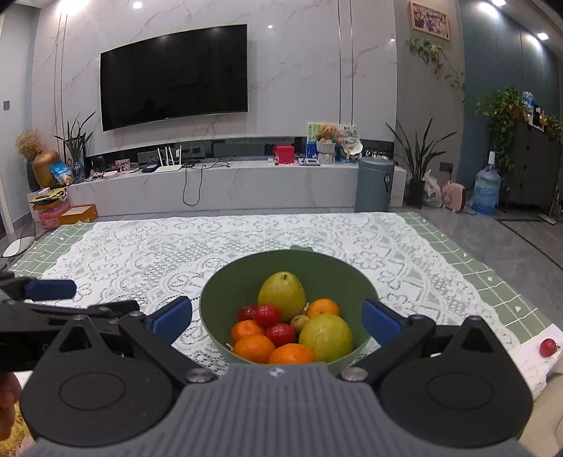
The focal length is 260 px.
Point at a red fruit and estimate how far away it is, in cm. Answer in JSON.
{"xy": [266, 316], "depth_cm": 29.1}
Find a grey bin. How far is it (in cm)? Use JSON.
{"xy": [376, 172], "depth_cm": 157.1}
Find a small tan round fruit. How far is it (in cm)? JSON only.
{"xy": [298, 322], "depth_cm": 30.0}
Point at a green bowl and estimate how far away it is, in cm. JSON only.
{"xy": [325, 276], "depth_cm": 35.2}
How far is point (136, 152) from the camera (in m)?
1.92
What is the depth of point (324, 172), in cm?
179.7
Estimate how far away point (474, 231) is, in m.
1.57
